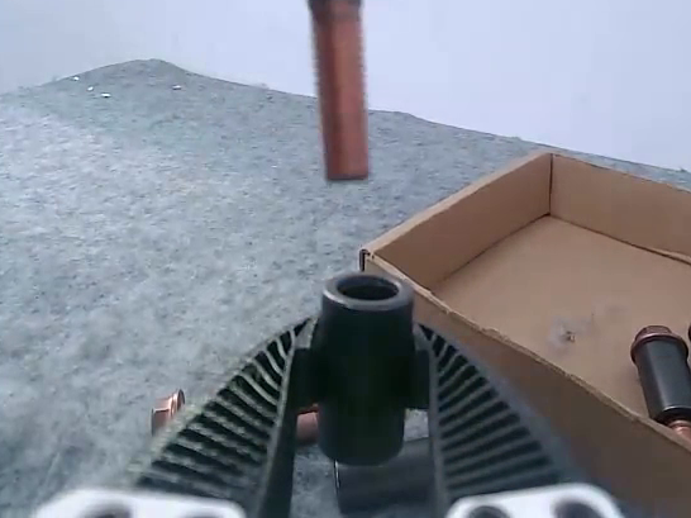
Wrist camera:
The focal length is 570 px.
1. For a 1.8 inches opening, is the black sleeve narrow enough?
Yes.
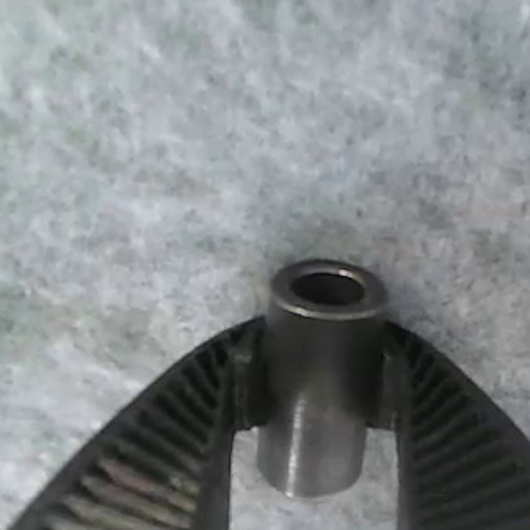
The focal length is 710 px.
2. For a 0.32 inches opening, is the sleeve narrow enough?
No.
